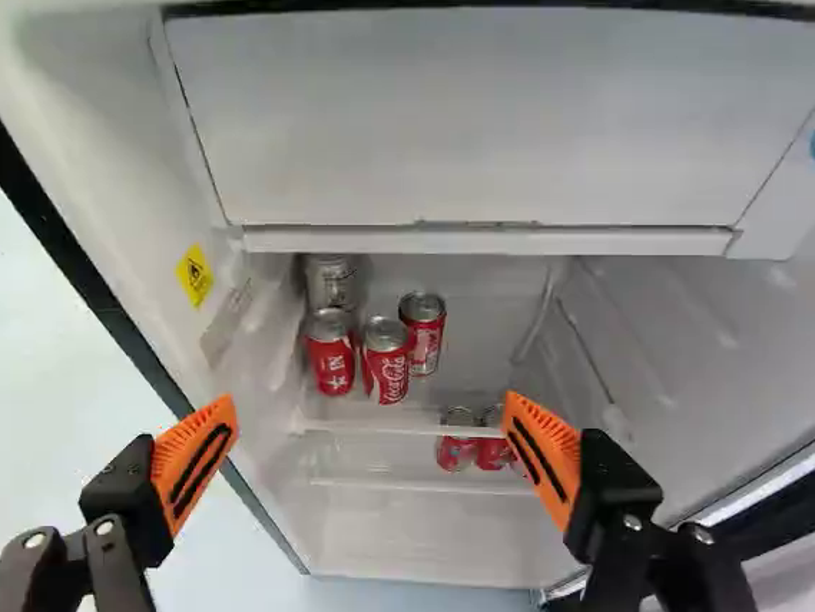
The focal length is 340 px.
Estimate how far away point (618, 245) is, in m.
0.23
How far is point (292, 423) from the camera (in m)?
0.41
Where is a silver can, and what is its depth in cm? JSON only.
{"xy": [331, 283], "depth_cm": 40.3}
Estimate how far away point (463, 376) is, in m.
0.70
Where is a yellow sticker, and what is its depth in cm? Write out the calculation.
Position in the image: (195, 275)
Edges: (184, 253), (205, 296)
Size in the image = √((205 - 184)² + (296 - 253)²) = 48 px
Real size ≈ 3.1 cm
Depth = focal length × real size / size in the image = 340 × 3.1 / 48 = 22.0 cm
